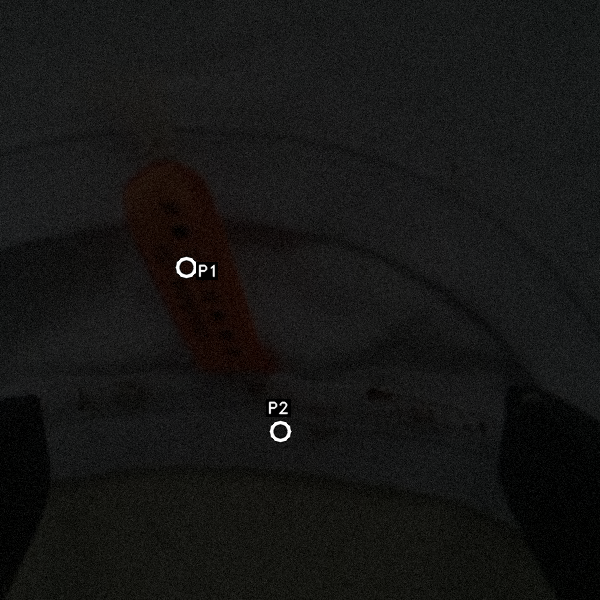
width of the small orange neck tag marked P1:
16 mm
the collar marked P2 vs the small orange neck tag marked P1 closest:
the small orange neck tag
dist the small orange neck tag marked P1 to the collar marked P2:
51 mm
